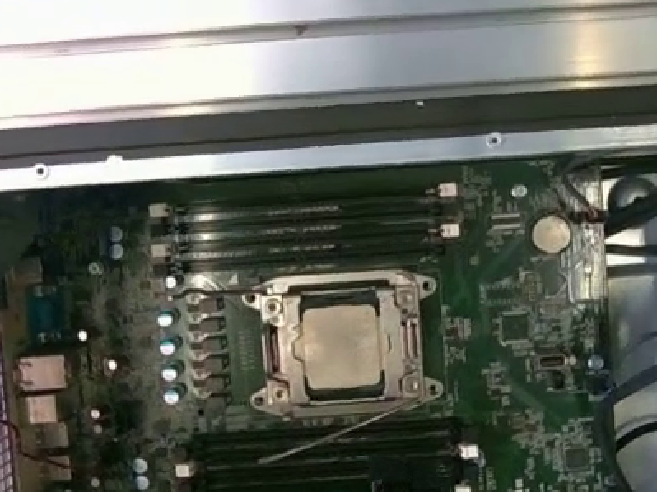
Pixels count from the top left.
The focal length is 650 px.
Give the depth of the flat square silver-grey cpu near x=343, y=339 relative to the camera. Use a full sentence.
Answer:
Relative to the camera, the flat square silver-grey cpu near x=343, y=339 sits at a depth of 34.5 cm.
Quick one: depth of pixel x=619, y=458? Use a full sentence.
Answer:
The depth of pixel x=619, y=458 is 36.0 cm.
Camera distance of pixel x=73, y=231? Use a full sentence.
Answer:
The estimated depth of pixel x=73, y=231 from the camera is 36.0 cm.
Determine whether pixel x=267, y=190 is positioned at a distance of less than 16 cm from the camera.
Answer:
no
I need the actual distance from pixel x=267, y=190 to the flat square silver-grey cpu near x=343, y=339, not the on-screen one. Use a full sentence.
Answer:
As the crow flies, pixel x=267, y=190 to the flat square silver-grey cpu near x=343, y=339 is 8.9 cm.
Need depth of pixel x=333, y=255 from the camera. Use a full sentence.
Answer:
From the viewpoint of this photo, pixel x=333, y=255 is 34.9 cm away.
